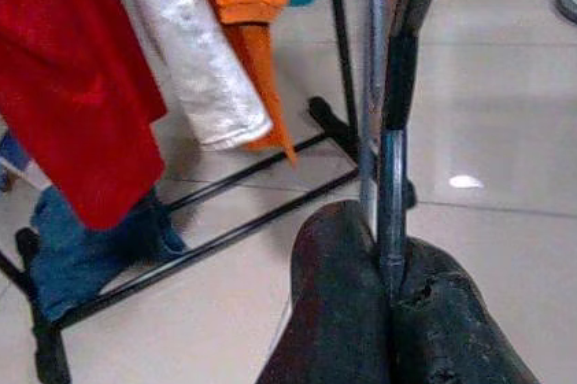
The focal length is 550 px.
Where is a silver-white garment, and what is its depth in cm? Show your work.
Location: (221, 103)
Opposite edges: (150, 32), (207, 4)
Size in pixels = sqrt((207 - 150)^2 + (32 - 4)^2) = 64 px
True size ≈ 6.6 cm
Distance = focal length * true size / size in pixels = 550 * 6.6 / 64 = 56.7 cm
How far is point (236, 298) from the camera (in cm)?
91.3
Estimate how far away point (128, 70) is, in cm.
85.9
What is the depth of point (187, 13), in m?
0.556
